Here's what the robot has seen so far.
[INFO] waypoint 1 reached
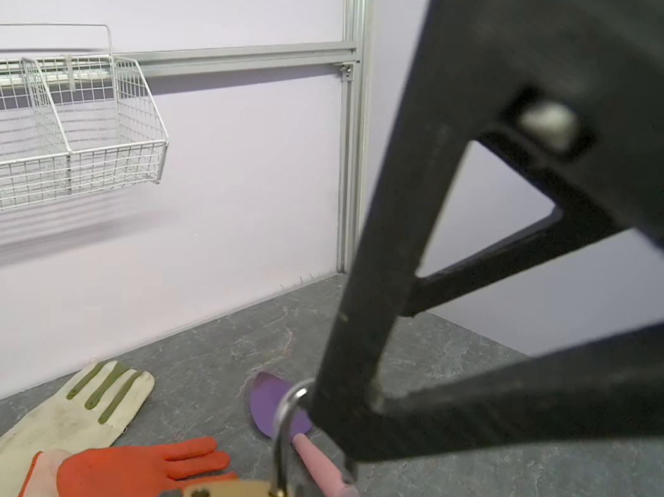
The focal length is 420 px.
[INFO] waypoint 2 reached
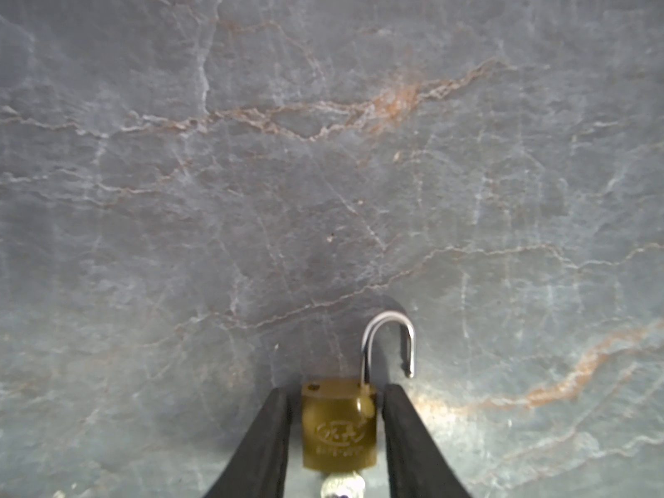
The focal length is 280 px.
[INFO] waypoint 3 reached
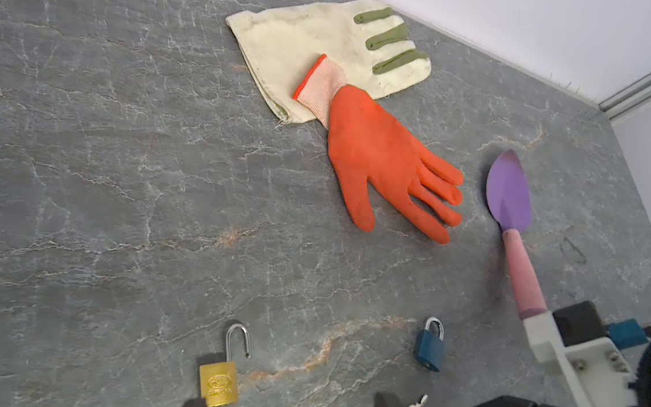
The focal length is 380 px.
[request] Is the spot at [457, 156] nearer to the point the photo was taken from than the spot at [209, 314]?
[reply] No.
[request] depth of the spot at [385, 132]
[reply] 41.0 cm.
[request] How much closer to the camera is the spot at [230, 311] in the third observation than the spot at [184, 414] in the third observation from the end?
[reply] 20.9 cm.
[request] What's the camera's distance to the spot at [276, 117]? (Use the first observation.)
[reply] 75.3 cm.
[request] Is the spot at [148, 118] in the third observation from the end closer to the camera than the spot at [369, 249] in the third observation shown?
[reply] No.
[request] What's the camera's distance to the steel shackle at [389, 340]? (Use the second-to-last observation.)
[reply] 10.0 cm.
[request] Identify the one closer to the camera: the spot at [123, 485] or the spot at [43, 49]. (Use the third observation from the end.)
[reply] The spot at [123, 485].
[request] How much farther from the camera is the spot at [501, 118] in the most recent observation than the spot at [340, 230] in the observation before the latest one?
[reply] 48.7 cm.
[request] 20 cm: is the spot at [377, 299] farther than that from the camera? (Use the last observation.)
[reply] Yes.
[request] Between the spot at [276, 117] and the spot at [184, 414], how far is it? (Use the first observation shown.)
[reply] 49.0 cm.
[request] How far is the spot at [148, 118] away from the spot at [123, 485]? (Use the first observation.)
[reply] 44.3 cm.
